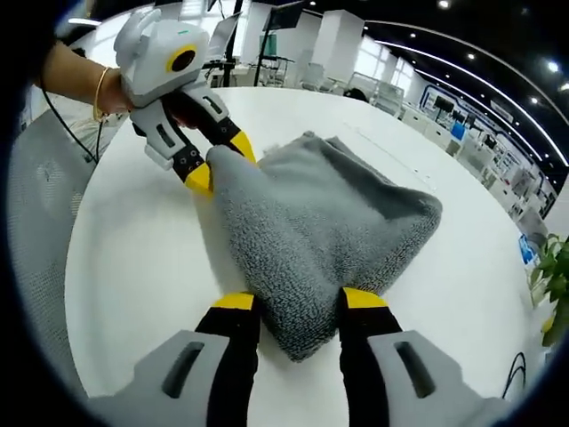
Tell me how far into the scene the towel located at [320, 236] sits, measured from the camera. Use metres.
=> The camera is 0.131 m from the towel located at [320, 236].
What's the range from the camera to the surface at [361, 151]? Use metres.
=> Its depth is about 0.339 m.
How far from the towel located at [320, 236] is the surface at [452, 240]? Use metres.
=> Somewhere around 0.236 m.
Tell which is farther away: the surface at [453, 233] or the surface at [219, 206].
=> The surface at [453, 233] is further.
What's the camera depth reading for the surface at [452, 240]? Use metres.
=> 0.207 m, roughly.
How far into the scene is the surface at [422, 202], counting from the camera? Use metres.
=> Estimated at 0.134 m.
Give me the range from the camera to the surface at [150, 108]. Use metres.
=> That's 0.113 m.
